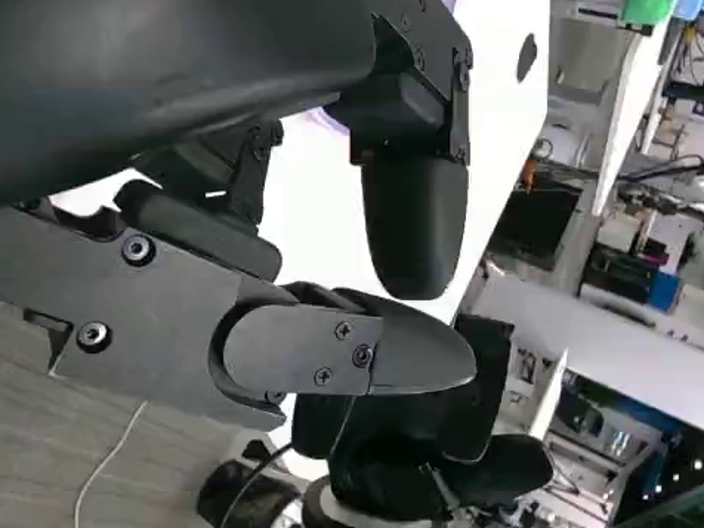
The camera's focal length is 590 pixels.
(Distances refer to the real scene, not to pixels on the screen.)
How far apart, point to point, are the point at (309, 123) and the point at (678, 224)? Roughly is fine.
Best guess: 5.2 m.
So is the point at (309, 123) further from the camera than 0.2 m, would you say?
yes
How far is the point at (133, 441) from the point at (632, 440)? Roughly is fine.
It comes to 4.1 m.
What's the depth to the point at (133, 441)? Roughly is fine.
Around 1.4 m.
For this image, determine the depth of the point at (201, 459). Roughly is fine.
I'd say 1.7 m.
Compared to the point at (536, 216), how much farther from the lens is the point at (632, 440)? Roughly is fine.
Depth difference is 1.7 m.
